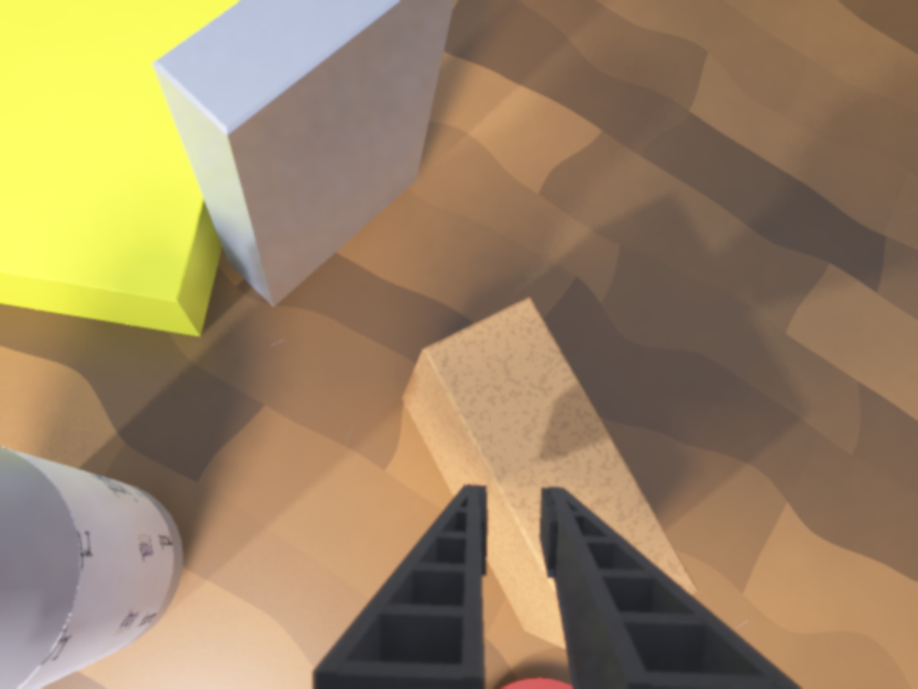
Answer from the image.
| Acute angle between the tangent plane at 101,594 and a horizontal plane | 90 deg |
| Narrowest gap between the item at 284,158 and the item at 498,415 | 0.055 m |
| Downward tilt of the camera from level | 72 deg |
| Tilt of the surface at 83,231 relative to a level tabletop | 0 deg |
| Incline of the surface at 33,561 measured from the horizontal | 68 deg |
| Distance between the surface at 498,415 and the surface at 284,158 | 0.084 m |
